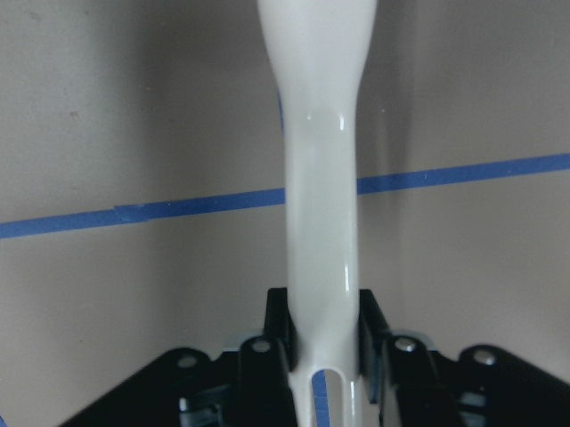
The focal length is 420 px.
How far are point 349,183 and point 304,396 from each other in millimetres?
71

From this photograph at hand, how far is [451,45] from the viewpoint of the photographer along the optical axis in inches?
7.95

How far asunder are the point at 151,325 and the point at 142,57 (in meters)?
0.167

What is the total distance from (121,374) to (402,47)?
275mm

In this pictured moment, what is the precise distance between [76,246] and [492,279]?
0.847 ft

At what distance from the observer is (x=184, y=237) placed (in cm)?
24.4

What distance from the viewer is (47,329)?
271 millimetres

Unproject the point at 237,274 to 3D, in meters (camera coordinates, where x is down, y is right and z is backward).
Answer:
(0.039, -0.034, -0.258)

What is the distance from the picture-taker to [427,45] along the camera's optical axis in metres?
0.201

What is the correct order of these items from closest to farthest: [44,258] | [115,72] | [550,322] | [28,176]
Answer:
[115,72]
[28,176]
[44,258]
[550,322]

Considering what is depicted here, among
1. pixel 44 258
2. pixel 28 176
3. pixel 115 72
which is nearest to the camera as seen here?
pixel 115 72

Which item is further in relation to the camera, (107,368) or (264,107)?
(107,368)

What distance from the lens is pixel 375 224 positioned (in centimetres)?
24.5

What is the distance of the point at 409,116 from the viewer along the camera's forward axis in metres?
0.217

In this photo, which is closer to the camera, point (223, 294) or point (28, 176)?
point (28, 176)

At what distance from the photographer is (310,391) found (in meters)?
0.137

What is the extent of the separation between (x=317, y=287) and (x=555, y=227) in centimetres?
19.3

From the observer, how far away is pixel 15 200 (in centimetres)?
22.8

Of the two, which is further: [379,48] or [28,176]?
[28,176]

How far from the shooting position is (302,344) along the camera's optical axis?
13.5 cm

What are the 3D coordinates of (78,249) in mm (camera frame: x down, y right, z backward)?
(22, -125, -244)

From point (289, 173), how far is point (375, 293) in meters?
0.155

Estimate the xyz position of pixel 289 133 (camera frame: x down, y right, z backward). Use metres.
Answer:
(-0.026, -0.001, -0.139)
